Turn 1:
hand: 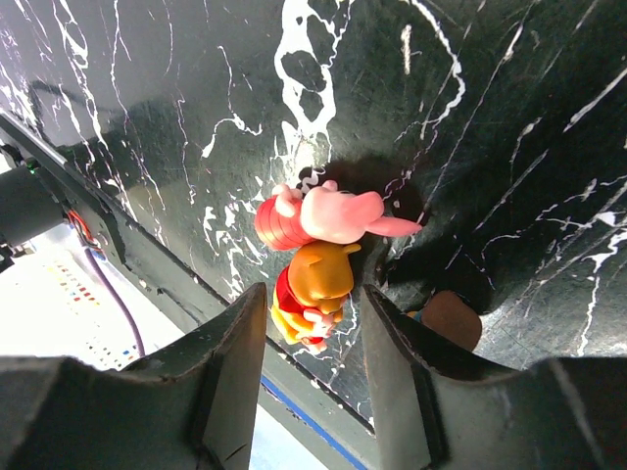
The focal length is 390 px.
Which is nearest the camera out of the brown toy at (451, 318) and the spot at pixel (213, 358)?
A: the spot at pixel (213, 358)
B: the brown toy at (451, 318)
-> A: the spot at pixel (213, 358)
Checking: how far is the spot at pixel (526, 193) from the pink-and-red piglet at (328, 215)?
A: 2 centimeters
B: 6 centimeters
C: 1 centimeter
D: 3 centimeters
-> B: 6 centimeters
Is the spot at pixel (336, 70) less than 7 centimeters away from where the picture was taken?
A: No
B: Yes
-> A: No
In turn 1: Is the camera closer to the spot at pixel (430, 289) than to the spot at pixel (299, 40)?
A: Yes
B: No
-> B: No
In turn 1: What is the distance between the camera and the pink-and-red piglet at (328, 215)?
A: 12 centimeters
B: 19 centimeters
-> A: 12 centimeters
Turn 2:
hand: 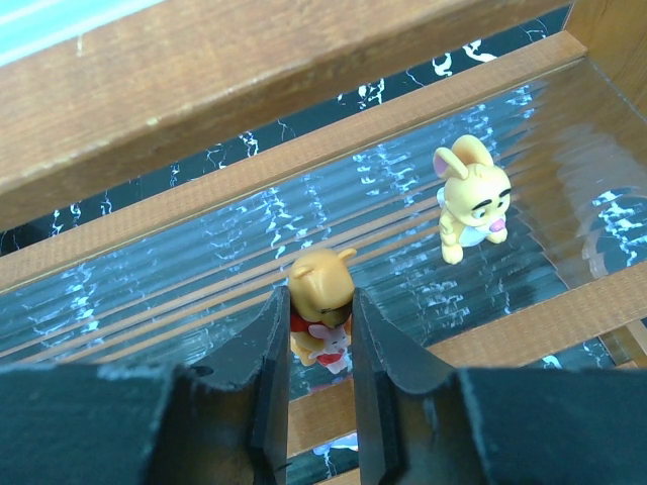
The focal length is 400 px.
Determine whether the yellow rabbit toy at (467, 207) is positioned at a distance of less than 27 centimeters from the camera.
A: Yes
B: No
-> A: Yes
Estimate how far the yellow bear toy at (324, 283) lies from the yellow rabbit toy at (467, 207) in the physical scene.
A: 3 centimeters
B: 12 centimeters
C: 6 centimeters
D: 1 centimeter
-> C: 6 centimeters
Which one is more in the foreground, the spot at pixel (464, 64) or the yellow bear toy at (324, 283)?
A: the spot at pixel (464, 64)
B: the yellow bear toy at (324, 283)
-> B: the yellow bear toy at (324, 283)
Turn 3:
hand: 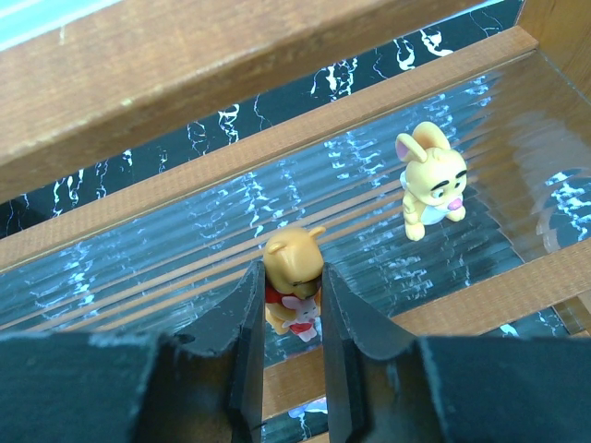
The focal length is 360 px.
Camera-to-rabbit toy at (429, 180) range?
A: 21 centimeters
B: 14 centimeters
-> B: 14 centimeters
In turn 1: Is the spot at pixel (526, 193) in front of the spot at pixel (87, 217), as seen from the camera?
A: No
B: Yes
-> B: Yes
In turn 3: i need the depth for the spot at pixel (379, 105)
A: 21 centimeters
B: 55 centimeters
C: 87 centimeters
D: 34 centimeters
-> A: 21 centimeters
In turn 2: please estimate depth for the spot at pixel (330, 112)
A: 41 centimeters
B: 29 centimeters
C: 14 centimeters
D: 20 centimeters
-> A: 41 centimeters
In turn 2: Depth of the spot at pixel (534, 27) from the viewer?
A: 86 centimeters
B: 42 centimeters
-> B: 42 centimeters
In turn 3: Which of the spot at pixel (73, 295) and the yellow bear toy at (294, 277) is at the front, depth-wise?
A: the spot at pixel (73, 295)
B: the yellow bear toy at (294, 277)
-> B: the yellow bear toy at (294, 277)
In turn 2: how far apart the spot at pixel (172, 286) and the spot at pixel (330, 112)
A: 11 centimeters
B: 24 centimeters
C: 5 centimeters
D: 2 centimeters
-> B: 24 centimeters
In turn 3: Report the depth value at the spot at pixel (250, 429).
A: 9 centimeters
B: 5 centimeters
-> A: 9 centimeters
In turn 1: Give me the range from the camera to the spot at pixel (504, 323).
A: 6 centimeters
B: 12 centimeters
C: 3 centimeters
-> B: 12 centimeters
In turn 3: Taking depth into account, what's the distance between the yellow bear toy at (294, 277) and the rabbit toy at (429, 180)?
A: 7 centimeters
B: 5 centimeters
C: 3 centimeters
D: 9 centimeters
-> A: 7 centimeters
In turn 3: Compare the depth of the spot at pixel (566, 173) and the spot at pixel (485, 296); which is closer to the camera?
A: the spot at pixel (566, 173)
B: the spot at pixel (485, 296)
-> B: the spot at pixel (485, 296)
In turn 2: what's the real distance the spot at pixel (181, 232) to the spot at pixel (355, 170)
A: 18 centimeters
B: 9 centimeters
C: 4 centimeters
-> A: 18 centimeters
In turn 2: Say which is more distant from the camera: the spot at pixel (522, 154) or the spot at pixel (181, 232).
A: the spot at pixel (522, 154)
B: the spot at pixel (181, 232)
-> B: the spot at pixel (181, 232)
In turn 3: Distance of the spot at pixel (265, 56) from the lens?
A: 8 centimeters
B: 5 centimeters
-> B: 5 centimeters
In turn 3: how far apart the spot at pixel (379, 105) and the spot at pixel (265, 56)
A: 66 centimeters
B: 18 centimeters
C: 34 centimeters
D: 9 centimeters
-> B: 18 centimeters
